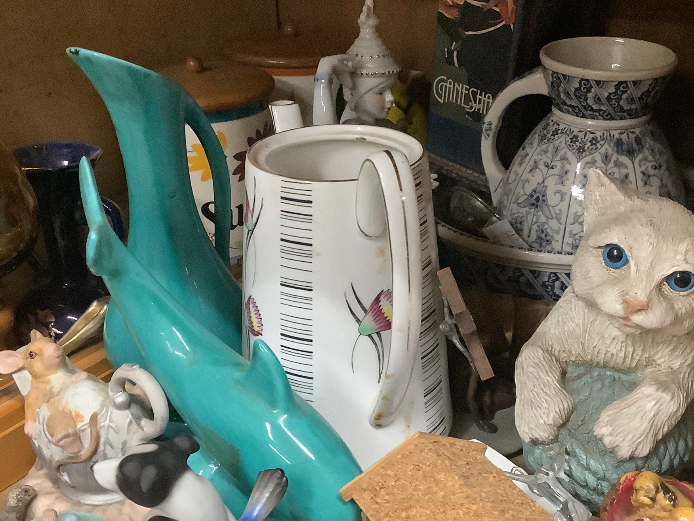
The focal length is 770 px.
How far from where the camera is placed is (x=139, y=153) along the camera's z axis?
1.76ft

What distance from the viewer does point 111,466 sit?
41cm

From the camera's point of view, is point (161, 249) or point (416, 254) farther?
point (161, 249)

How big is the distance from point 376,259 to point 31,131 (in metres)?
0.41

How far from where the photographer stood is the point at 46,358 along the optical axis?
52 cm

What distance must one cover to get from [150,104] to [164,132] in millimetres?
22

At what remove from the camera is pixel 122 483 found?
407mm

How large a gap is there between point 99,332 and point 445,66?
1.20 feet

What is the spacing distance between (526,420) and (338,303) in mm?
140

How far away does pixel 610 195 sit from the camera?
467mm

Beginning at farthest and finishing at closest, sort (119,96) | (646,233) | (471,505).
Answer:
(119,96) → (646,233) → (471,505)

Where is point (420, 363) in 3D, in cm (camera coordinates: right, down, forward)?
(5, 7, 51)

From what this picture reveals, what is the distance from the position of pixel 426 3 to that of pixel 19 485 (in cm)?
58

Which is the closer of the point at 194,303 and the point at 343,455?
the point at 343,455

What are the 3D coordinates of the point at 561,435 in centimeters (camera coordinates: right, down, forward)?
(13, 11, 47)

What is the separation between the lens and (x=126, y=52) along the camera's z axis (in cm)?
78

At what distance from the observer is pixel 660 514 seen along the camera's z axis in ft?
1.37

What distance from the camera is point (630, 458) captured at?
450mm

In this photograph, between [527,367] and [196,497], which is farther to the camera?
[527,367]

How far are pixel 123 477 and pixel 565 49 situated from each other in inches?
17.4

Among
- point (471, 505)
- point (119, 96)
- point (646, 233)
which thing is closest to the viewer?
point (471, 505)

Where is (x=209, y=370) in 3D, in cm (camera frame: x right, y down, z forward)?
(-8, 7, 48)

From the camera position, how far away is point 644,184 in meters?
0.55
